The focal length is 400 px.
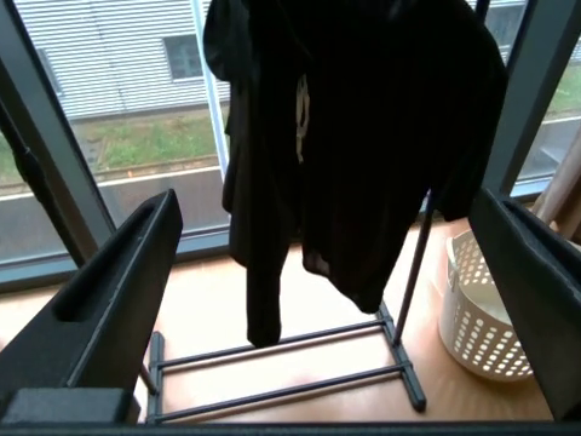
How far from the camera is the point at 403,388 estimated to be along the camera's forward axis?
1144 mm

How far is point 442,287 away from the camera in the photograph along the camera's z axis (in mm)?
1414

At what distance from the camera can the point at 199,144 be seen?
1.354 meters

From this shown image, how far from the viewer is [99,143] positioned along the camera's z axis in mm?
1277

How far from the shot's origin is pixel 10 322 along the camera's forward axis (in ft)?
4.629

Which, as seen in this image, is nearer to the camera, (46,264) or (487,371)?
(487,371)

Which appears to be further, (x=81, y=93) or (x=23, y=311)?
(x=23, y=311)

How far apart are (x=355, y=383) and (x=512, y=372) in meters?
0.445

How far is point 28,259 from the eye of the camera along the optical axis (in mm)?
1426

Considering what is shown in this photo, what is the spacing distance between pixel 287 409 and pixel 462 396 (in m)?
0.510

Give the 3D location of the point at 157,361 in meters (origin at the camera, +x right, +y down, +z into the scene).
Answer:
(-0.417, 0.453, 1.243)

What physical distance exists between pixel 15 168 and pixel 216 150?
1.975 feet

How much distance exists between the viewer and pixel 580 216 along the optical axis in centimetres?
142.6

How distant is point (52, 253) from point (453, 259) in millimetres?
1353

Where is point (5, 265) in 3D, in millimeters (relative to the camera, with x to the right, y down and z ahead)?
(-1022, 172, 1420)

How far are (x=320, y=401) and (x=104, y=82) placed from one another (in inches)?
43.78

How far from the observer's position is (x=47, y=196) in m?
1.180

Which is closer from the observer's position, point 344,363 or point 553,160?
point 344,363

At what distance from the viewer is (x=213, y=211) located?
1565mm

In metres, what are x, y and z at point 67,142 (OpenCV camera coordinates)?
(-0.666, -0.226, 1.183)

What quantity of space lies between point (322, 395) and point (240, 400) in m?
0.238
